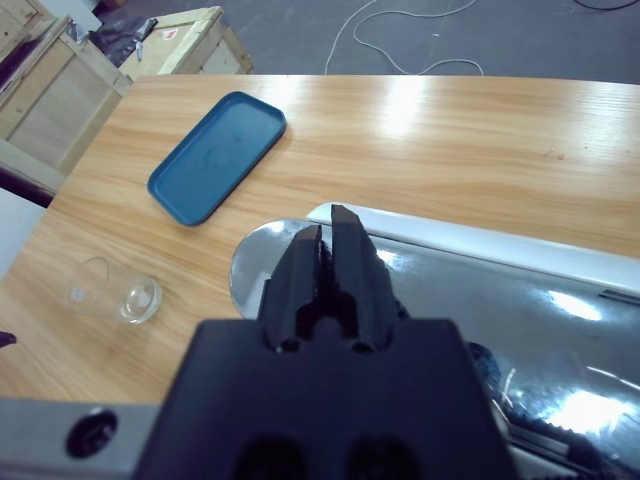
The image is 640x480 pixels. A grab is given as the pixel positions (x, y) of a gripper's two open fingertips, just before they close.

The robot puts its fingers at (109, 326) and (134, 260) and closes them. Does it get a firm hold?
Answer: Yes

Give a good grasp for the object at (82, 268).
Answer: [[98, 323], [124, 258]]

